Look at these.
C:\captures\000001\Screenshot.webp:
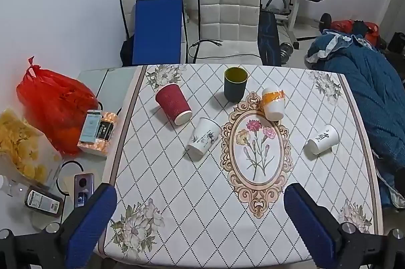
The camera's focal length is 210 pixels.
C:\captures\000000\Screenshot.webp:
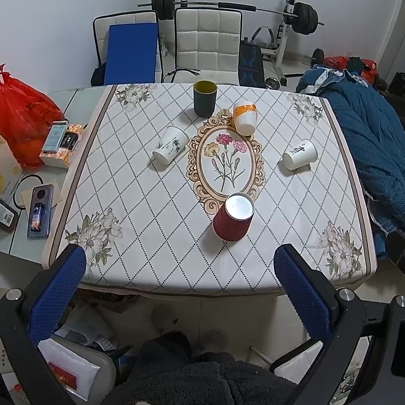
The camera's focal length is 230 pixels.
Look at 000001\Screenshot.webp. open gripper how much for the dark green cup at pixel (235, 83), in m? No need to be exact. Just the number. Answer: 0.07
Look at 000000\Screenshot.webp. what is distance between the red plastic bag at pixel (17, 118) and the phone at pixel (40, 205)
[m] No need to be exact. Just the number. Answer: 0.28
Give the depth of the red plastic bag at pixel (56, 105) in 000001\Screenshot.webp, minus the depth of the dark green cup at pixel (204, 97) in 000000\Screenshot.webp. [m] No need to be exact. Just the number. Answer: -0.13
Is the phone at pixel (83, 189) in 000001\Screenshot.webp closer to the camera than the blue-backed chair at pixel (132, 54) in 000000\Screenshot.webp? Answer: Yes
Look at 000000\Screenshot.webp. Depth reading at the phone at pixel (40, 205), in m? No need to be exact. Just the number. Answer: 0.56
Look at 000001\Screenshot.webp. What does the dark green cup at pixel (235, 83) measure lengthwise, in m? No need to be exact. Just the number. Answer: 0.12
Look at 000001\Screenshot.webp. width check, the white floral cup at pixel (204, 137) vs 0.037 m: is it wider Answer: Yes
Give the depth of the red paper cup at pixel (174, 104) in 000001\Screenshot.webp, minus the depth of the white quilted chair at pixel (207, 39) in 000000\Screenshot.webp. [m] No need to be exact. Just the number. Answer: -0.63
